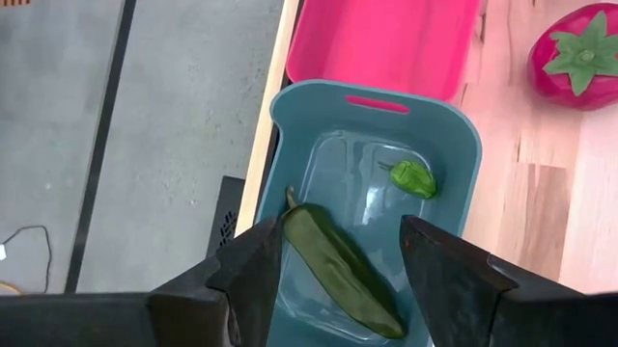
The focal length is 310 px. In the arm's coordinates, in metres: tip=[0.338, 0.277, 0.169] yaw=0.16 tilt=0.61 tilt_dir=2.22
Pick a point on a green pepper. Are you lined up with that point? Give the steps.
Green pepper: at (349, 278)
Spot straight below the gripper: (386, 233)
Gap right in the image ~ -0.028 m
Gap up in the image ~ -0.034 m
Image right, in the arm's axes = (cos(yaw), sin(yaw)) = (cos(0.16), sin(0.16)) = (0.987, 0.159)
Image up, in the arm's axes = (-sin(yaw), cos(yaw)) = (-0.159, 0.987)
Move = gap right * image right + gap up * image up = -0.028 * (0.987, 0.159) + (-0.034) * (-0.159, 0.987) = (-0.022, -0.038) m
Target = tip + move = (0.338, 0.277) + (-0.022, -0.038) = (0.316, 0.239) m
Distance to move = sqrt((-0.022)**2 + (-0.038)**2) = 0.044 m
Lined up (within 0.02 m)? 0.044 >= 0.02, so no
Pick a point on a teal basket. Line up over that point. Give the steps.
Teal basket: at (352, 128)
Spot straight below the gripper: (386, 233)
Gap right in the image ~ -0.024 m
Gap up in the image ~ 0.091 m
Image right, in the arm's axes = (cos(yaw), sin(yaw)) = (cos(0.16), sin(0.16)) = (0.987, 0.159)
Image up, in the arm's axes = (-sin(yaw), cos(yaw)) = (-0.159, 0.987)
Move = gap right * image right + gap up * image up = -0.024 * (0.987, 0.159) + 0.091 * (-0.159, 0.987) = (-0.038, 0.086) m
Target = tip + move = (0.338, 0.277) + (-0.038, 0.086) = (0.300, 0.363) m
Distance to move = sqrt((-0.038)**2 + 0.086**2) = 0.094 m
Already lined up (within 0.02 m)? 0.094 >= 0.02, so no
